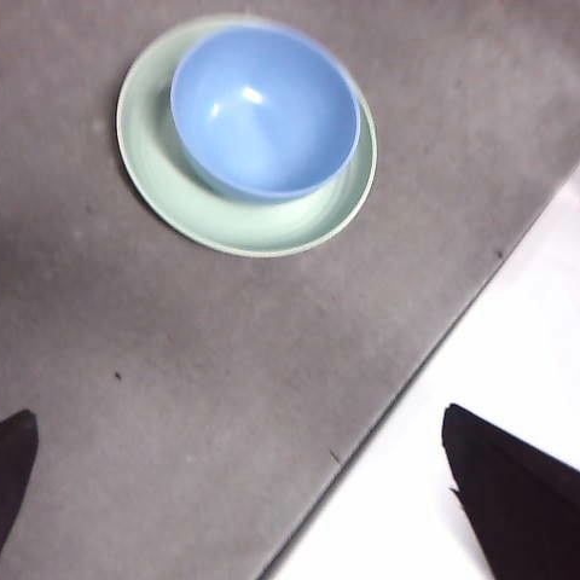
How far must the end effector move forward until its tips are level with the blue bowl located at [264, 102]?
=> about 14.3 inches
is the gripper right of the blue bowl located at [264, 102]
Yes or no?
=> no
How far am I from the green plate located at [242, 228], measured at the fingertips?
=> about 11.8 inches
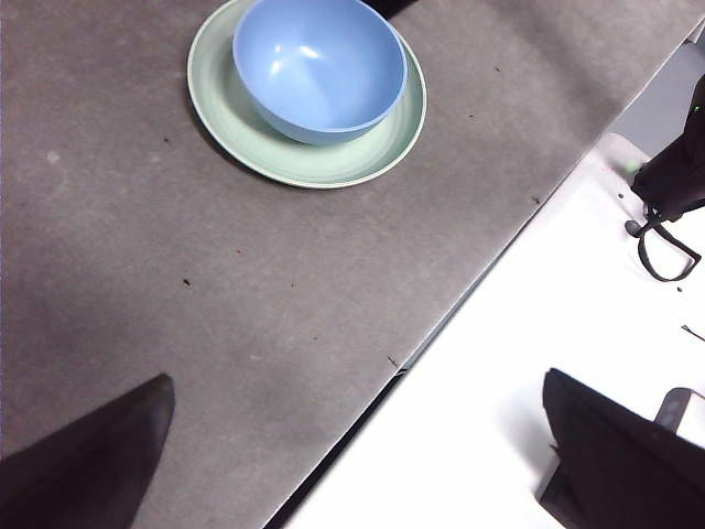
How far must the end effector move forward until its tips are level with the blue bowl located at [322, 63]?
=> about 15.3 inches
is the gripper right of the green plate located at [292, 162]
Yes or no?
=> yes
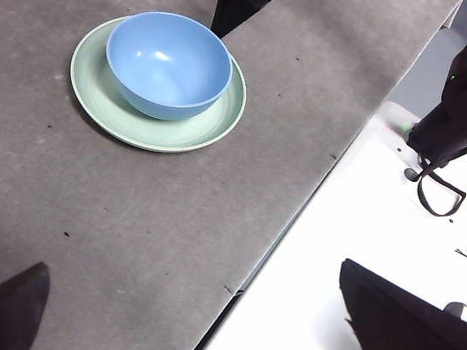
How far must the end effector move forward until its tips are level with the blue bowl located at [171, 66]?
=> about 15.4 inches
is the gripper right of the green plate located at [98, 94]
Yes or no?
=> yes
